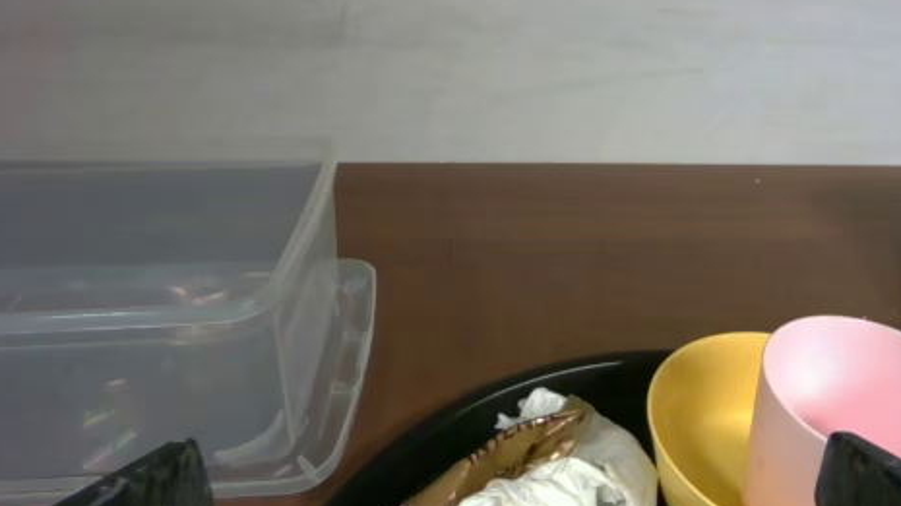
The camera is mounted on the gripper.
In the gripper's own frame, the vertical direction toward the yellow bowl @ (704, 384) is down.
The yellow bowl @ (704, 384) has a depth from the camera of 30.6 cm.
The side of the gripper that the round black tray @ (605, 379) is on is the right.
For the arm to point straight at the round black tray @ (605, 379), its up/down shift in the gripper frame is 14.0 cm down.
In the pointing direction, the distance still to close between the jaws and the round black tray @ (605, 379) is 20.2 cm.
